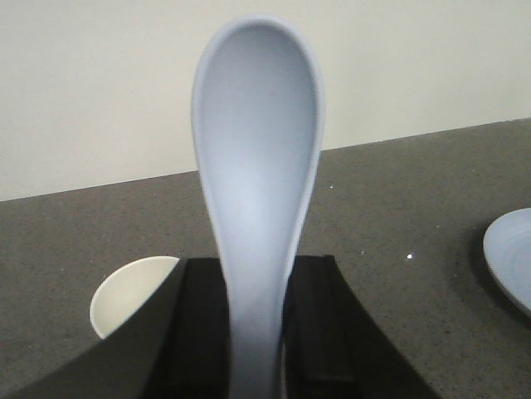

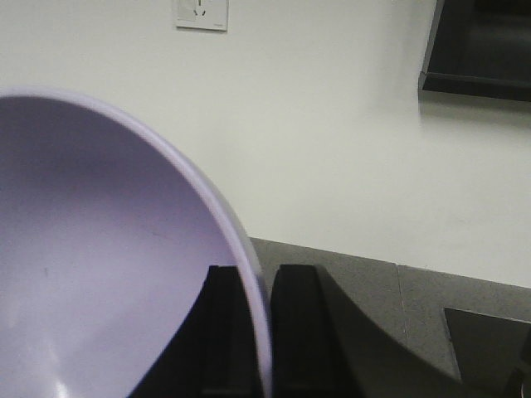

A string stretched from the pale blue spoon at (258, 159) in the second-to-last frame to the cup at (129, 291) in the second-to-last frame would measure 28.5 centimetres.
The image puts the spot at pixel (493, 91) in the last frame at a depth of 52.6 centimetres.
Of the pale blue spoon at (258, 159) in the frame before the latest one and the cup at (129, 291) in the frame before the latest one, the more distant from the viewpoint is the cup.
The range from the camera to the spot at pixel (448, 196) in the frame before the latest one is 62.3 centimetres.
